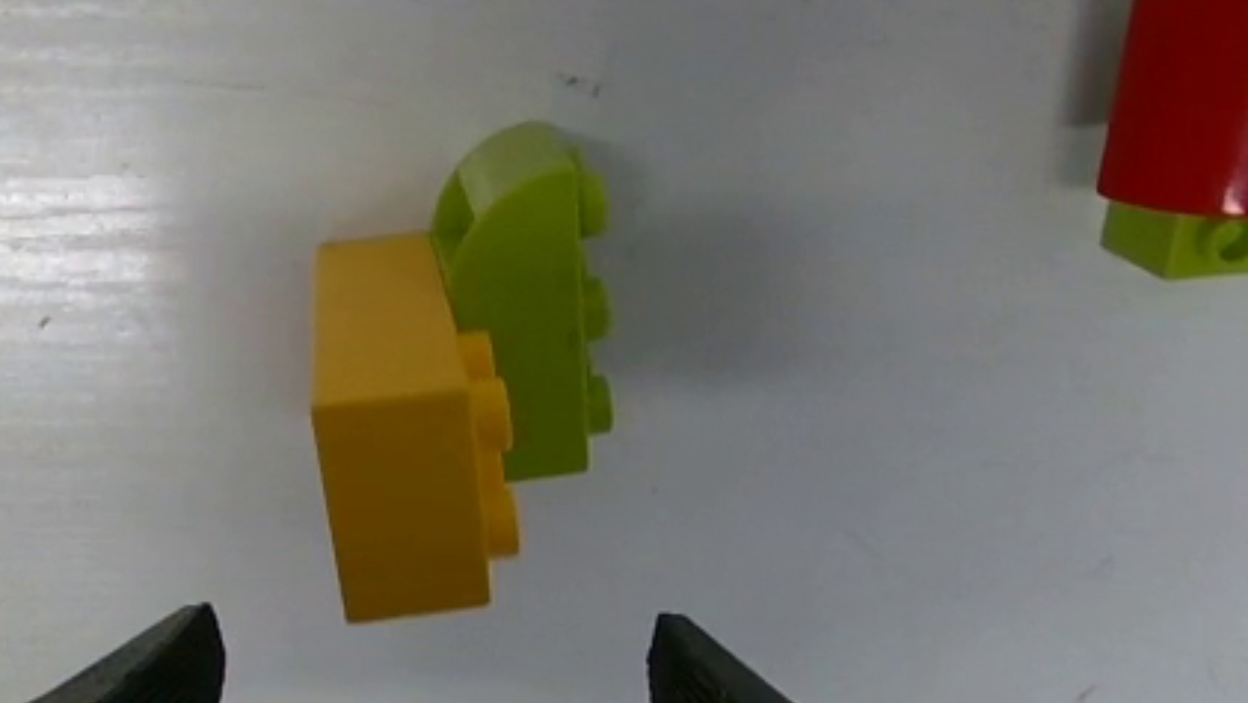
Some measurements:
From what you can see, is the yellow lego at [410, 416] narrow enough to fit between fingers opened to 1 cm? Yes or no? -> No.
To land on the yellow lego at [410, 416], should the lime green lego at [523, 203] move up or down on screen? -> down
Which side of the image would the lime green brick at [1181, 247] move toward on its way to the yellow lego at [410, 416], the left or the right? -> left
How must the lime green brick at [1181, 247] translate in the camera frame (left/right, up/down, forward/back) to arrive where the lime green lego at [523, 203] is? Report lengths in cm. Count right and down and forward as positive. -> (-10.6, 0.0, -2.5)
